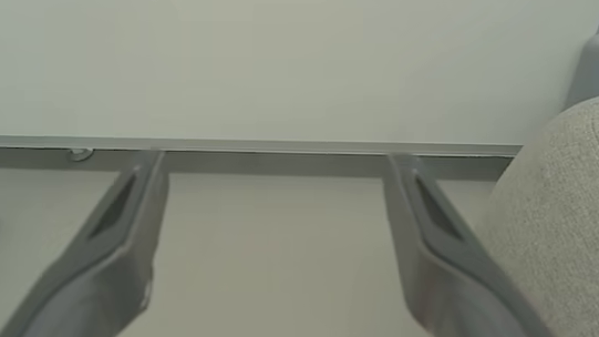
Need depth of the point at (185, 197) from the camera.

Around 74.3cm.

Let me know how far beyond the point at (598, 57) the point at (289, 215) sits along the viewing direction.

I'd say 12.5cm.

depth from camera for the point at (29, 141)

Roughly 72.5cm from the viewpoint.

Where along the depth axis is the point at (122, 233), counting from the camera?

Approximately 8.7cm.

